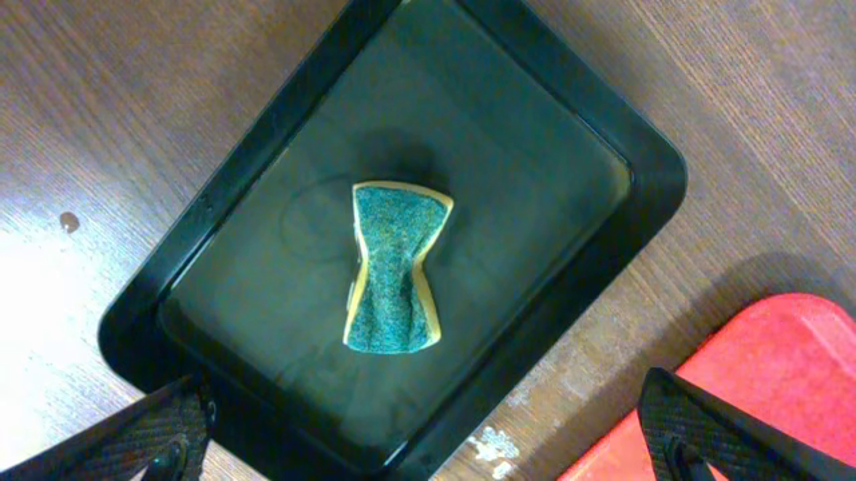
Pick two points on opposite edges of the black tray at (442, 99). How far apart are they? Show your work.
Real span ≈ 20.2 cm
Edges: (253, 127), (523, 375)
Span in pixels = √((523 − 253)² + (375 − 127)²) = 367 px
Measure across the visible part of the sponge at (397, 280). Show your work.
Real span ≈ 9.3 cm
Edges: (393, 353), (404, 183)
Span in pixels = √((404 − 393)² + (353 − 183)²) = 170 px
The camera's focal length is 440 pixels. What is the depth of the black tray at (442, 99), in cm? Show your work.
Distance = focal length × real span ÷ span in pixels = 440 × 20.2 ÷ 367 = 24.2 cm
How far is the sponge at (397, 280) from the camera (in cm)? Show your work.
Distance = focal length × real span ÷ span in pixels = 440 × 9.3 ÷ 170 = 24.1 cm
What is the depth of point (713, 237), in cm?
26.9
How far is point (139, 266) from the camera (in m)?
0.231
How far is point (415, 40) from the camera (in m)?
0.240
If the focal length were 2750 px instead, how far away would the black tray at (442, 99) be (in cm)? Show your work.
Distance = focal length × real span ÷ span in pixels = 2750 × 20.2 ÷ 367 = 151.4 cm
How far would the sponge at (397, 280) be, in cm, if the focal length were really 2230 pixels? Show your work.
Distance = focal length × real span ÷ span in pixels = 2230 × 9.3 ÷ 170 = 122.0 cm
